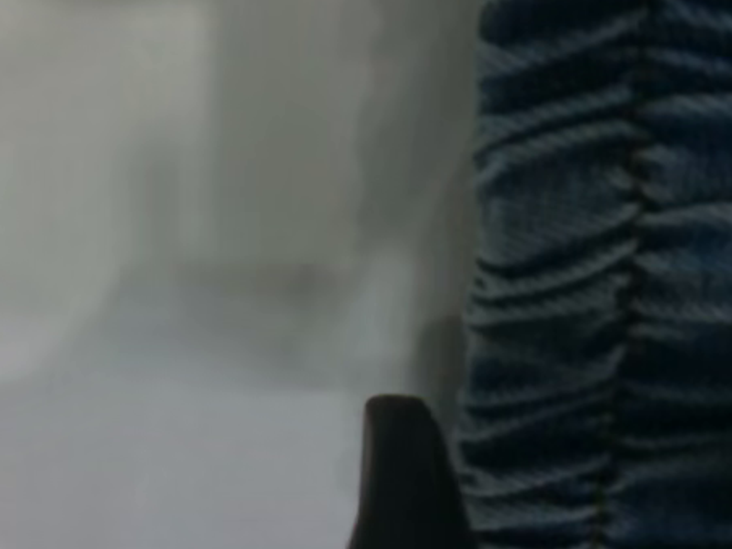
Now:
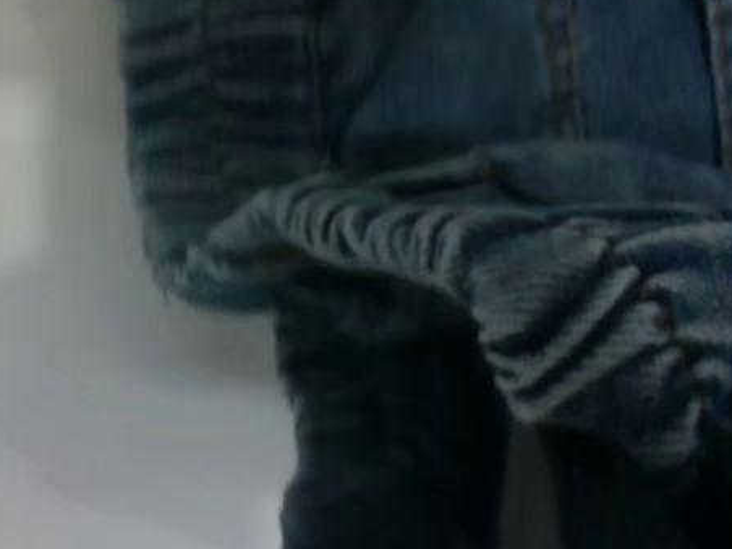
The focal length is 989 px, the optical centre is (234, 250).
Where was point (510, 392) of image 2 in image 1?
moved
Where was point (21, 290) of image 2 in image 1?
out of view
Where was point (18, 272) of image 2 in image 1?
out of view
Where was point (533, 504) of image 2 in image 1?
on the gripper
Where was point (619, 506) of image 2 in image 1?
on the gripper
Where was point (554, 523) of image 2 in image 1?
on the gripper
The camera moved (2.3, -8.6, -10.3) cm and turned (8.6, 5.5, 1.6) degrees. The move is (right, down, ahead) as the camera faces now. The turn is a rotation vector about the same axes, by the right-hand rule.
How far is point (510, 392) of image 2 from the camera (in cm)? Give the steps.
Same point in image 1: it moved, so can't triangulate
Depth ≈ 11.5 cm
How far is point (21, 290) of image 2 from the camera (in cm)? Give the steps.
Same point in image 1: out of view, so can't triangulate
Depth ≈ 21.7 cm
